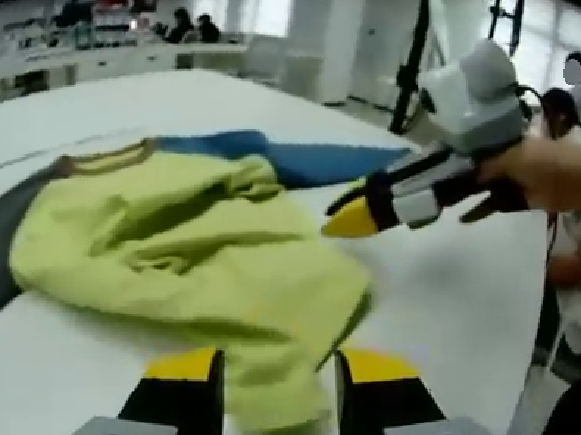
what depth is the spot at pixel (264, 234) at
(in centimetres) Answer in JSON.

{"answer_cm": 23.8}

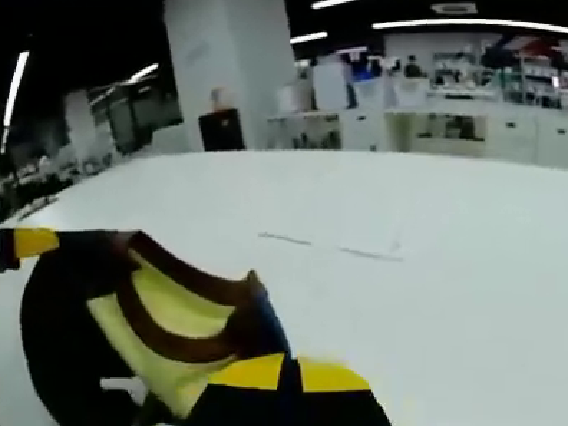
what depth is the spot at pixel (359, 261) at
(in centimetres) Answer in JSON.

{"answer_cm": 44.5}

